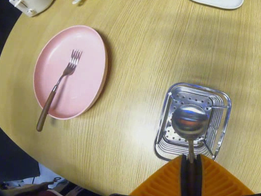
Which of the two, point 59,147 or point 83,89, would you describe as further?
point 59,147

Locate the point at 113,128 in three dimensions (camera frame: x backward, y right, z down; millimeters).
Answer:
(-285, -33, 62)

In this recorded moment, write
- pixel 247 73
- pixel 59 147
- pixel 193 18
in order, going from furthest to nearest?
1. pixel 59 147
2. pixel 193 18
3. pixel 247 73

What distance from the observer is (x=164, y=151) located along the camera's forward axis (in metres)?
0.255

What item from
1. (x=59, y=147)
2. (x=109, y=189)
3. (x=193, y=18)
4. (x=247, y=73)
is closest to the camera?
(x=247, y=73)

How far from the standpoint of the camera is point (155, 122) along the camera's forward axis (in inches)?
10.32

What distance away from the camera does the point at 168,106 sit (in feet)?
0.830

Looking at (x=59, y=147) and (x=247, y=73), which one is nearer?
(x=247, y=73)

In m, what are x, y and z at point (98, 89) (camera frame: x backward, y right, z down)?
(-0.269, -0.055, -0.016)

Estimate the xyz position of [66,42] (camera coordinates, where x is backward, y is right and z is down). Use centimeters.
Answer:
(-32.5, -15.5, -13.2)

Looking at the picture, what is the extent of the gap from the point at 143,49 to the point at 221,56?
14.0 cm

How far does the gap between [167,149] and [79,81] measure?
215 mm

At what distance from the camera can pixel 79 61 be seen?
0.313 m

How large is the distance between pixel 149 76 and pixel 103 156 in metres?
0.190

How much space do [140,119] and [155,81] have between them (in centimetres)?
7.6

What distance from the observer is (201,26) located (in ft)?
0.814

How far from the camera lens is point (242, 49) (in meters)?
0.220

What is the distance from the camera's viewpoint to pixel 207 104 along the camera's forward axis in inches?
9.05

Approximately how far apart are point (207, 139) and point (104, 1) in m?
0.395

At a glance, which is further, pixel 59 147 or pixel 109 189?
pixel 59 147

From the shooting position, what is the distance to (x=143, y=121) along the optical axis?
0.881 ft

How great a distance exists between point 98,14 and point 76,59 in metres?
0.122

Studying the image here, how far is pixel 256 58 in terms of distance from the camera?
0.692 ft
